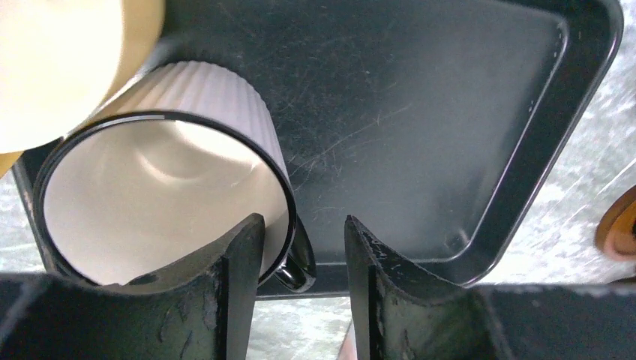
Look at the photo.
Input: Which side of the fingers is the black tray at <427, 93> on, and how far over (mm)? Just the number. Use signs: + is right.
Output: 79
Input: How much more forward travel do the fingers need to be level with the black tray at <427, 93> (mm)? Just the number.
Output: 103
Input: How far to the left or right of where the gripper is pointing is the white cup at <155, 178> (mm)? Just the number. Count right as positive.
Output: -88
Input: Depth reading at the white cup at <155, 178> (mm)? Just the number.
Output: 187
